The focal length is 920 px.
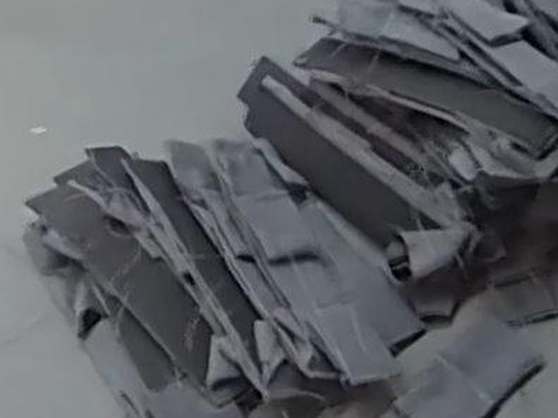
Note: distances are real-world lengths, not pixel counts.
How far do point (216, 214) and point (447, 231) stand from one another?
0.15 metres

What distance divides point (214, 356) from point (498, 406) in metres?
0.18

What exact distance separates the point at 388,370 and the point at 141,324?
15.8 centimetres

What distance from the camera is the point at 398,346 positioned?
0.60 metres

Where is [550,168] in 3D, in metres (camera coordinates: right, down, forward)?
(0.160, -0.023, 0.577)

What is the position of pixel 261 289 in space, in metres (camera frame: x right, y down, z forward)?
(-0.012, 0.052, 0.593)

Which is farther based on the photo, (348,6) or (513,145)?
(348,6)

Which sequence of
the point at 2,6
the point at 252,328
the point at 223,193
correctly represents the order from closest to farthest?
the point at 252,328
the point at 223,193
the point at 2,6

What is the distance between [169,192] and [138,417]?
157 millimetres

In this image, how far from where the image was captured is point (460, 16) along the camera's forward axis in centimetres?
63.3

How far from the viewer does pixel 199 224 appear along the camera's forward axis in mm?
614

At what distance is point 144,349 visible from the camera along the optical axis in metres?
0.58

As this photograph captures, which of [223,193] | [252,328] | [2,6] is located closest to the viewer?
[252,328]

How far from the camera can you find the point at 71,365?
59.3 cm

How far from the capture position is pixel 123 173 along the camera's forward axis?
2.094ft

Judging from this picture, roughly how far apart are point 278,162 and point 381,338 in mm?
147

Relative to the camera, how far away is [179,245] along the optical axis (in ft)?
1.95

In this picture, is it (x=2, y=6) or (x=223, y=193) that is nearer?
(x=223, y=193)

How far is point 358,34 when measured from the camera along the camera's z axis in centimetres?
63.9

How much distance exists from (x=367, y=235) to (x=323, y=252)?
4.7 cm

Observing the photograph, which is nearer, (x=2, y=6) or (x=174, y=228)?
(x=174, y=228)

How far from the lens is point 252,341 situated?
0.56 metres

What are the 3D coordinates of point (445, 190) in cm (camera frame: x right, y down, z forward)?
(10.9, -1.1, 62.8)
